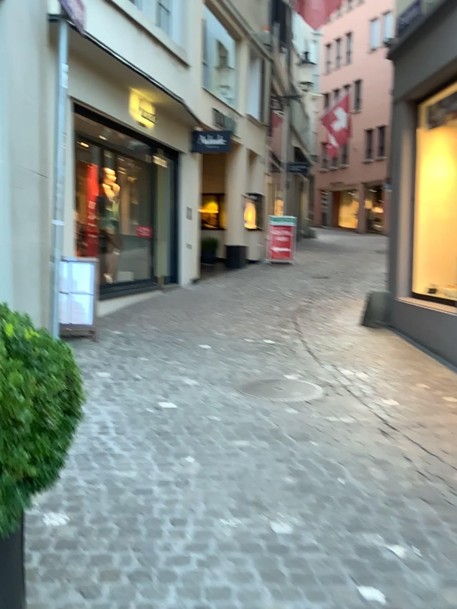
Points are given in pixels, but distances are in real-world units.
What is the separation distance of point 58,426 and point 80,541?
139 cm

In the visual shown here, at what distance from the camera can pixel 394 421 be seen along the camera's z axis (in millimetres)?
4617

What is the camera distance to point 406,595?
2440 millimetres

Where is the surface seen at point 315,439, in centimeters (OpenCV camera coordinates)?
(54, 85, 419)

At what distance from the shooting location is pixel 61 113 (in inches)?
170

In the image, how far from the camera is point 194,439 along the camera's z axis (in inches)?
161

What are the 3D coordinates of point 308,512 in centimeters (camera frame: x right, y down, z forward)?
(37, 97, 311)

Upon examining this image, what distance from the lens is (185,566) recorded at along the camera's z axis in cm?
259

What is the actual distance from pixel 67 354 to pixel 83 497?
69.0 inches

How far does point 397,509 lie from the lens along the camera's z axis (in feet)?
10.5

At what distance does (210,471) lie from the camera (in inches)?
141

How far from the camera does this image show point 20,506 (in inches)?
57.6

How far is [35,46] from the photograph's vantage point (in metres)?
3.98

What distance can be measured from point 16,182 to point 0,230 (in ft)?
0.98

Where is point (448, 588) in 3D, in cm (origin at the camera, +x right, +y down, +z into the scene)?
(83, 107, 249)

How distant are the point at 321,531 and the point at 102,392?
249 centimetres
